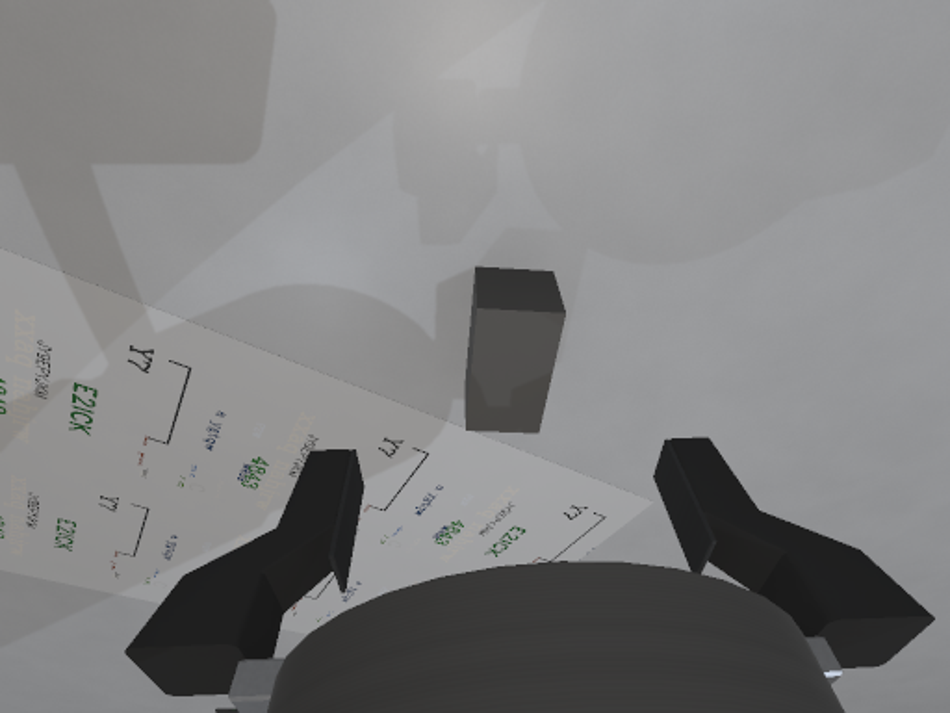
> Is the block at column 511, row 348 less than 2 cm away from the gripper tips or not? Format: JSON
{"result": false}
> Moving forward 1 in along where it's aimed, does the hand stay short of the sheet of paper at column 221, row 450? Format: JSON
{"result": true}
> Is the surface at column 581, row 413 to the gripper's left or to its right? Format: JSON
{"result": "right"}
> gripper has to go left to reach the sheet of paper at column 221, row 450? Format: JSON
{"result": true}
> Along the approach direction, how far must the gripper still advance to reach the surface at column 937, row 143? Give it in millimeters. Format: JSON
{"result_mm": 62}
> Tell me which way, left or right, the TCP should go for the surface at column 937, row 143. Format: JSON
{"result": "right"}
